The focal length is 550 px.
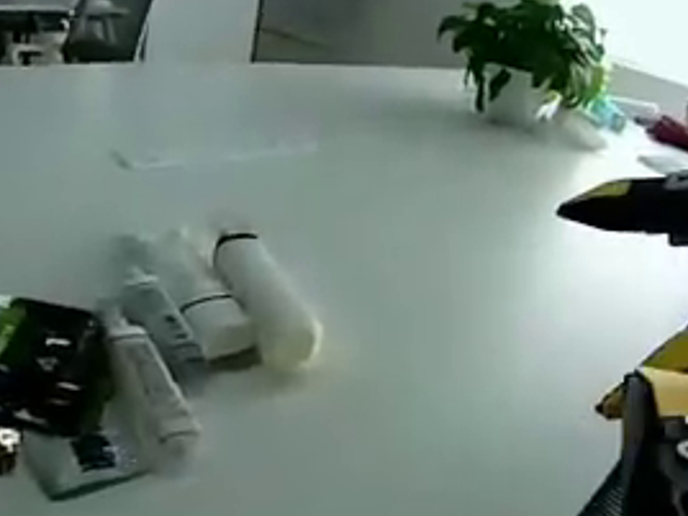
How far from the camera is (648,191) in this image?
27.4 centimetres

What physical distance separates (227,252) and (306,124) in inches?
20.59

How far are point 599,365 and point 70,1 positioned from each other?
297.0cm

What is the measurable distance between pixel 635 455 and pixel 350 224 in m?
0.499

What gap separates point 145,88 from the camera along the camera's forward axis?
934 mm

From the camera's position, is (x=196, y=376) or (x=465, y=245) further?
(x=465, y=245)

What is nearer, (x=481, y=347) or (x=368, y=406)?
(x=368, y=406)

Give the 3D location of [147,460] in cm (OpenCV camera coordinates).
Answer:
(-10.4, 11.7, 27.3)

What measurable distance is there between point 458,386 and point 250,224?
0.890 feet

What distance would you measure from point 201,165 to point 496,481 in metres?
0.510

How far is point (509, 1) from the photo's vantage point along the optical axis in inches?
100.13

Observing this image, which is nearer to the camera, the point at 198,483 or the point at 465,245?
the point at 198,483

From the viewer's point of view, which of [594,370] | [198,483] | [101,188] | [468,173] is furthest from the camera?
[468,173]

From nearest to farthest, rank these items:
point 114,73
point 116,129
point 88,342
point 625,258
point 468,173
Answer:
point 88,342 → point 625,258 → point 116,129 → point 468,173 → point 114,73

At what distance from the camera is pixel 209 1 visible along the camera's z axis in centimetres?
278.9

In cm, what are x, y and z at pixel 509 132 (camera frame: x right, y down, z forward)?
(35.2, -25.3, 108.2)

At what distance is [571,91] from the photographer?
3.626ft

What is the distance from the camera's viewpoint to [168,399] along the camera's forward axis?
0.284m

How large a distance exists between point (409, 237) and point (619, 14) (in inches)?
91.87

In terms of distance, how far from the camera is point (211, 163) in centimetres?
66.5

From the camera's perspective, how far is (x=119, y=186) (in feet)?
1.830

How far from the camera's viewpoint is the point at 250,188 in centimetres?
61.8

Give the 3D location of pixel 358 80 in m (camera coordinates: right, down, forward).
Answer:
(0.039, -0.449, 1.327)
